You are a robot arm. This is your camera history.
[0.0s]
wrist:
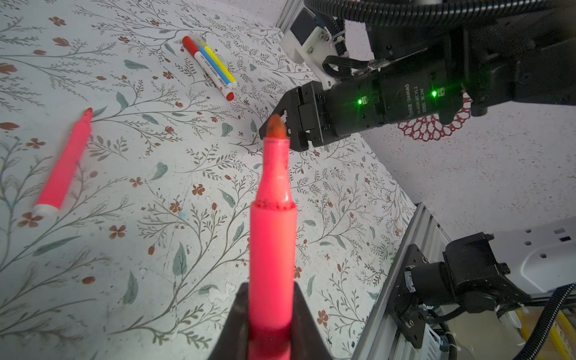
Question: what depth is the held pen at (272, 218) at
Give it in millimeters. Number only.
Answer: 63

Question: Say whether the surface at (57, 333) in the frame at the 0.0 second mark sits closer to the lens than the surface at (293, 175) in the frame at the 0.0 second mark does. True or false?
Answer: true

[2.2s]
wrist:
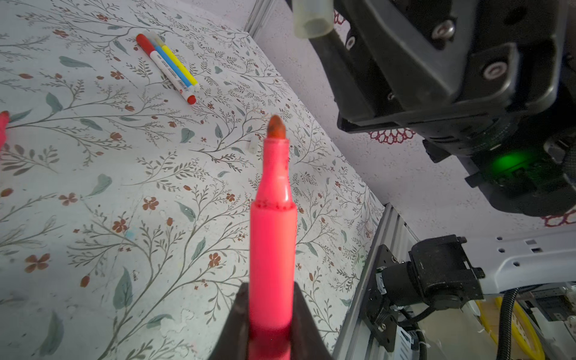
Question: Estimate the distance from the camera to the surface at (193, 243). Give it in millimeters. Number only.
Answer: 238

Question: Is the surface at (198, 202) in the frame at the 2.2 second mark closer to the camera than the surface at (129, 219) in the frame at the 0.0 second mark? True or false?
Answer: false

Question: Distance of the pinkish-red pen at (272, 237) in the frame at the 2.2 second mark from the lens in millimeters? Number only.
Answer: 64

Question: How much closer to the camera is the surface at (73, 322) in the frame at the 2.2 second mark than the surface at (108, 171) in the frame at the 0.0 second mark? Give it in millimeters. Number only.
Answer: 65

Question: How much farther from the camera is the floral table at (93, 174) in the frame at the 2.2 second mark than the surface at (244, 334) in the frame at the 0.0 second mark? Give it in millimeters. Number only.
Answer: 149

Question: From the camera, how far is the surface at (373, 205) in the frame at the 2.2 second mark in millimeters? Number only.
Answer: 569

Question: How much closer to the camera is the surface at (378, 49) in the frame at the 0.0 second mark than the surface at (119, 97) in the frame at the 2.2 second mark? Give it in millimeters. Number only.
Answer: 109

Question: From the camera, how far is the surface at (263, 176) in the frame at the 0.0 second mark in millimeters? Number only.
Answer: 66

